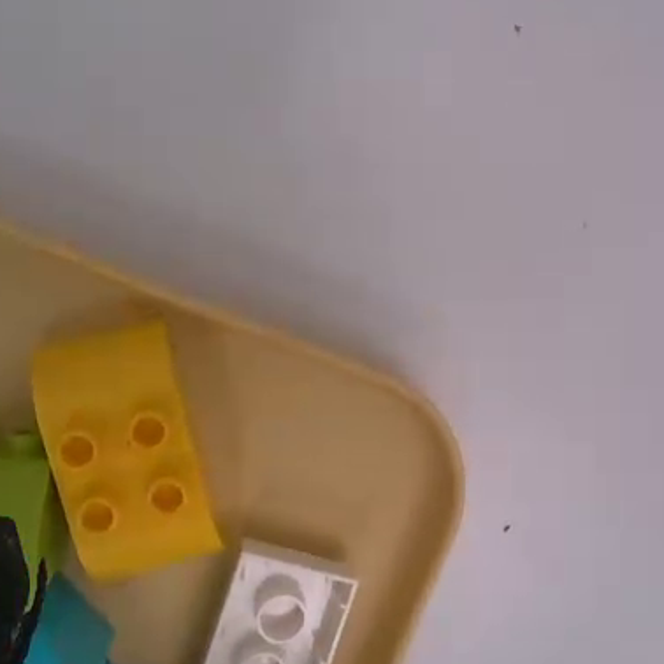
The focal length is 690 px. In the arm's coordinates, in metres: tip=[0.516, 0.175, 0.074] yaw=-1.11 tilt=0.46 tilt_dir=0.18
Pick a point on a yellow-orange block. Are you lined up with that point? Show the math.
Yellow-orange block: at (123, 452)
Where the gripper would land: (310, 432)
Gap right in the image ≈ -0.044 m
Gap up in the image ≈ 0.001 m
Image right, in the arm's axes = (cos(yaw), sin(yaw)) = (cos(-1.11), sin(-1.11)) = (0.445, -0.896)
Image up, in the arm's axes = (-sin(yaw), cos(yaw)) = (0.896, 0.445)
Move = gap right · image right + gap up · image up = -0.044 · (0.445, -0.896) + 0.001 · (0.896, 0.445) = (-0.019, 0.040) m
Target = tip + move = (0.516, 0.175) + (-0.019, 0.040) = (0.497, 0.215) m
Length of the move = √((-0.019)² + 0.040²) = 0.044 m
Lined up (within 0.02 m)? 0.044 ≥ 0.02, so no
